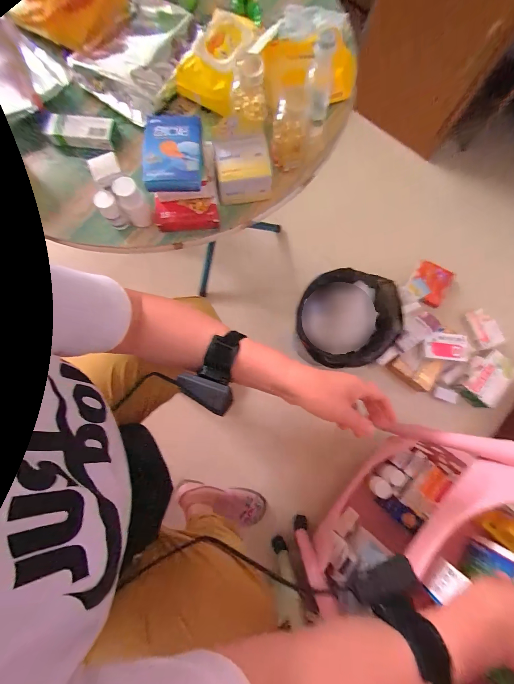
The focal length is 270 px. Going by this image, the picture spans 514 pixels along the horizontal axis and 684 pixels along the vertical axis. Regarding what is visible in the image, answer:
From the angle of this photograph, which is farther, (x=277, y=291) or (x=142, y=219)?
(x=277, y=291)

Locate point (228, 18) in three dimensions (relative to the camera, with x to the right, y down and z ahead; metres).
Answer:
(-0.042, -0.474, 0.398)

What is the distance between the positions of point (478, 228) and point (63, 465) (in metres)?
1.43

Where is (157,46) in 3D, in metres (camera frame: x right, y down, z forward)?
(-0.146, -0.435, 0.398)

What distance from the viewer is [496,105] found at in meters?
0.74

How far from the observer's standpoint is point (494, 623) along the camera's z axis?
0.28 metres

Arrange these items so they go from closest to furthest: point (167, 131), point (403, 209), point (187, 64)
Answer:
point (167, 131)
point (187, 64)
point (403, 209)

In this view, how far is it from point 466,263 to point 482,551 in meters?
1.14

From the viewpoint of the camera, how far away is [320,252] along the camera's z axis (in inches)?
57.52

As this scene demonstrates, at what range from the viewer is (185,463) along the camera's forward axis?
0.77m

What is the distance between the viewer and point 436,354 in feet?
2.50

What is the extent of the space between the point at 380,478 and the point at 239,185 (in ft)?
2.27

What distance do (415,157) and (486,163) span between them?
224 millimetres

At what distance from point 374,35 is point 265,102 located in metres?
0.33

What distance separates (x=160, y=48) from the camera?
1.306 feet

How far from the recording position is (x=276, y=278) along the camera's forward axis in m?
0.79

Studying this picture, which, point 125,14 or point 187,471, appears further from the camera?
point 187,471

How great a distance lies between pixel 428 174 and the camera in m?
0.98

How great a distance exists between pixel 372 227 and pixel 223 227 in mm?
1114

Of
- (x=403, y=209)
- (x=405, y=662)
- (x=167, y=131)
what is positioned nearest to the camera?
(x=405, y=662)

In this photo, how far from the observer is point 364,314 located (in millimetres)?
633

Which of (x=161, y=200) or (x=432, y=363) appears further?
(x=432, y=363)

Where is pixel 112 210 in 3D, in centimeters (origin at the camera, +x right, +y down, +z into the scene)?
(-19.4, -17.7, 36.5)
